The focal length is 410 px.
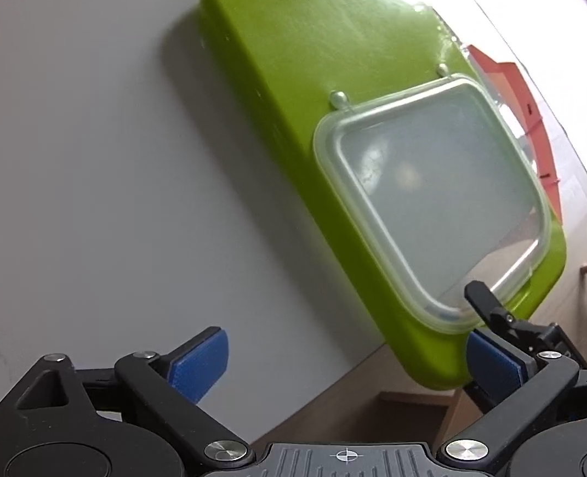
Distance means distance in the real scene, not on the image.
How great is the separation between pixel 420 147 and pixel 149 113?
172mm

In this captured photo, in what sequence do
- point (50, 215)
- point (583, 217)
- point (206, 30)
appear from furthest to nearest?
point (583, 217)
point (206, 30)
point (50, 215)

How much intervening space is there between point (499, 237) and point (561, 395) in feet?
0.68

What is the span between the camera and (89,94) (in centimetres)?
21.5

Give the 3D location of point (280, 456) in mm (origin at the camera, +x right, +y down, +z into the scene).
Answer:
(-3, 37, 63)

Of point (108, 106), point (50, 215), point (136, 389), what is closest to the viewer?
point (136, 389)

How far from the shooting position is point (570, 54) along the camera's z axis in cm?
138.2

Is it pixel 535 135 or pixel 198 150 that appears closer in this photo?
pixel 198 150

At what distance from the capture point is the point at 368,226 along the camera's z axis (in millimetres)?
226

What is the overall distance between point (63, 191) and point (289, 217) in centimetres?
12.8

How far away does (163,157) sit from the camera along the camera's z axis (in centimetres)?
21.9

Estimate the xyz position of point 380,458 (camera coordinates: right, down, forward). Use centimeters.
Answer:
(1.4, 3.7, 6.0)

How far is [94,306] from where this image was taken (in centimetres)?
18.5

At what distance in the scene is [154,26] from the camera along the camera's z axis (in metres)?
0.24

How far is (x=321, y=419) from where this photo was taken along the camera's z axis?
64.4cm

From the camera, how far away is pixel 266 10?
253 mm

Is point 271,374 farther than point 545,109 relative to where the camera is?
No

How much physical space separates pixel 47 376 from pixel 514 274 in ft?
0.89

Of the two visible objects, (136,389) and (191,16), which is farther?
(191,16)

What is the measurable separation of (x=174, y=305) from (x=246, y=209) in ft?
0.21

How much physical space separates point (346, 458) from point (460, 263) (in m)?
0.21

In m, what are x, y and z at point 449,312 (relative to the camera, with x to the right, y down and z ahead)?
(0.090, 0.043, 0.224)

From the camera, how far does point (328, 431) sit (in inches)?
25.25
